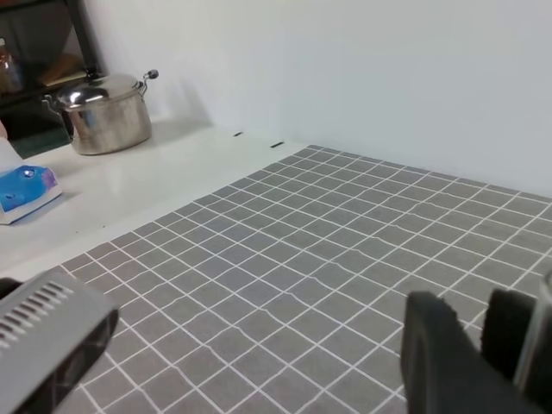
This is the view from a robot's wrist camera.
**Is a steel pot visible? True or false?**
true

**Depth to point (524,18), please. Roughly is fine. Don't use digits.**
sixty-three centimetres

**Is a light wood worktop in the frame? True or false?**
false

